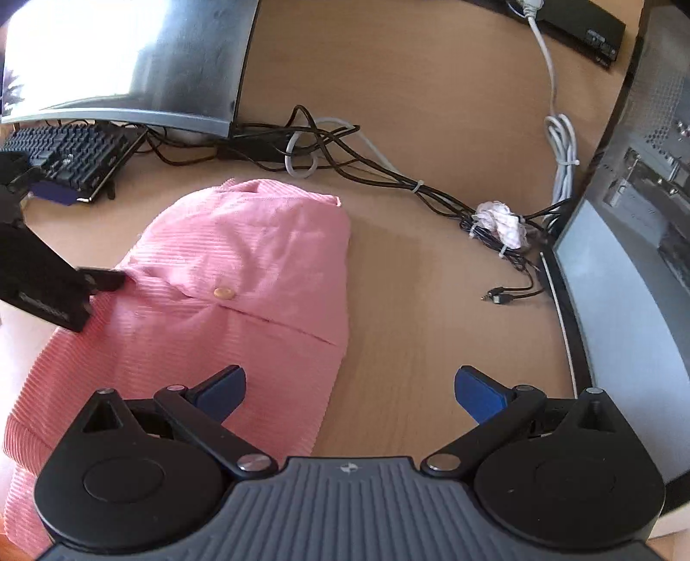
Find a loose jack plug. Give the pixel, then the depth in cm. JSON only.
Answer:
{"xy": [495, 297], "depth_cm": 31.1}

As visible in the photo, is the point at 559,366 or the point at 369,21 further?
the point at 369,21

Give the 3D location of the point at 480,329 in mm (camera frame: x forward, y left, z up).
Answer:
(282, -117, -36)

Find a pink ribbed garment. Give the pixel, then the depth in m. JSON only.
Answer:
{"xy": [242, 276], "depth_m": 0.219}

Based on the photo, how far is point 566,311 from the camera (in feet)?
0.932

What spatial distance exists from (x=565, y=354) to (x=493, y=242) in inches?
6.49

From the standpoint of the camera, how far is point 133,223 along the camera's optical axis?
28.3cm

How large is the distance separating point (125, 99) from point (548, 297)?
55.4 centimetres

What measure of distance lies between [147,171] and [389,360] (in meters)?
0.396

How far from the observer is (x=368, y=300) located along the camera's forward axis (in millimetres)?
274

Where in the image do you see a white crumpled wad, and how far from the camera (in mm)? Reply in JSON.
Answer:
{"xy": [500, 225], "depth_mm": 366}

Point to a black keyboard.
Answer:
[73,156]

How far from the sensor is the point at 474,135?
370 mm

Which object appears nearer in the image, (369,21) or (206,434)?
(206,434)

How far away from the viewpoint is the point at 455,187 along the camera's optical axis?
0.421 metres

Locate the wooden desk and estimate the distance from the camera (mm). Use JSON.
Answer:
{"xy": [431, 302], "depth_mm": 292}

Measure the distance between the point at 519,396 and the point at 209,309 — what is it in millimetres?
182

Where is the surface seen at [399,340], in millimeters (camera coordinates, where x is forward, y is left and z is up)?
(253, -37, -40)

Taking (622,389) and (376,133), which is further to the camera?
(376,133)

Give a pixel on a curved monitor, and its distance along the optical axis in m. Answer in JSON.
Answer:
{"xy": [129, 64], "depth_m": 0.233}

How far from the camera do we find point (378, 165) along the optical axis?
41.0cm

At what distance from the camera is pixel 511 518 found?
0.037 m

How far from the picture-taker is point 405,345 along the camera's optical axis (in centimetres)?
25.1
